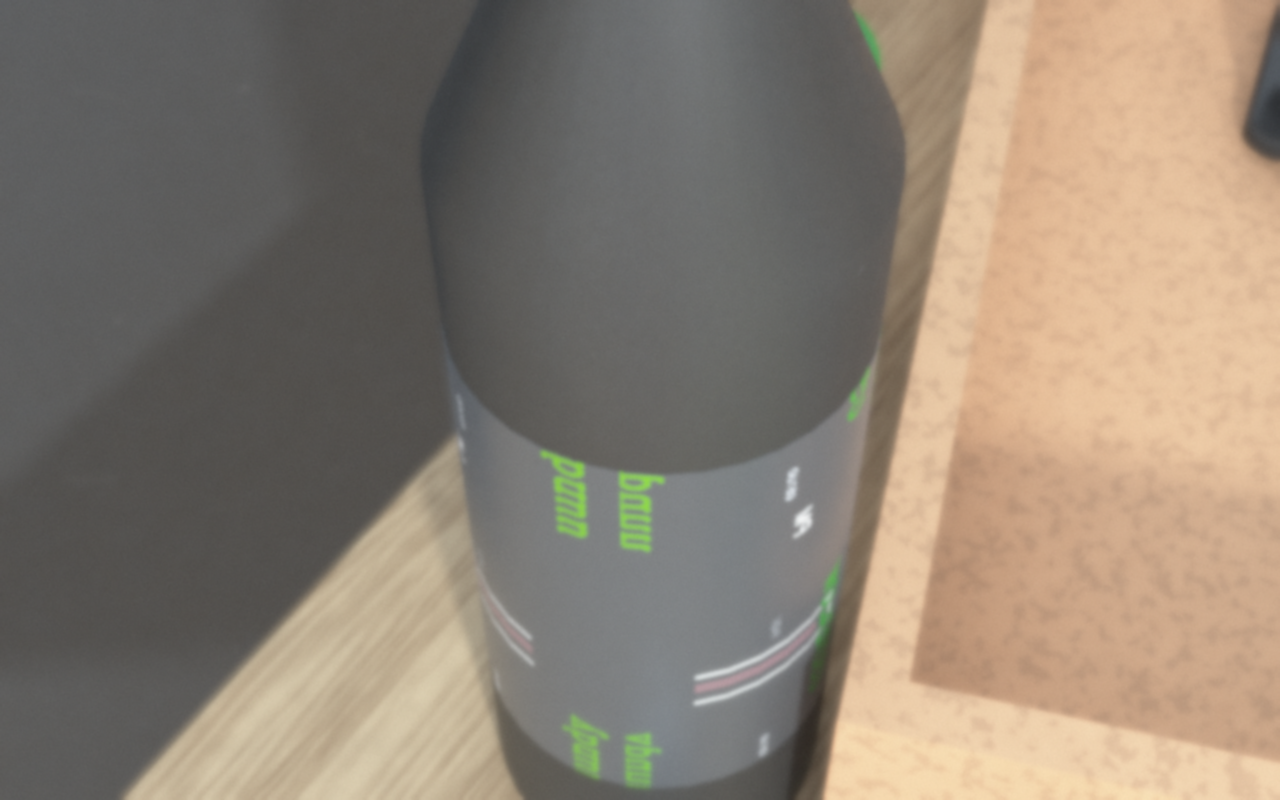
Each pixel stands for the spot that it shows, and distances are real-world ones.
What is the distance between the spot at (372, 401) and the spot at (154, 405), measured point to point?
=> 159mm
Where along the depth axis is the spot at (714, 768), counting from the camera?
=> 363mm
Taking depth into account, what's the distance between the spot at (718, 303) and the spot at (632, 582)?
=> 72mm
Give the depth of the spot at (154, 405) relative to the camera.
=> 682mm
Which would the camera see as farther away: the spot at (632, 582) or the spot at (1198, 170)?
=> The spot at (1198, 170)
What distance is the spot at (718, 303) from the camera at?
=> 251mm
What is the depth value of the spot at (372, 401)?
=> 828mm
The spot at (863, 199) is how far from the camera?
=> 258mm
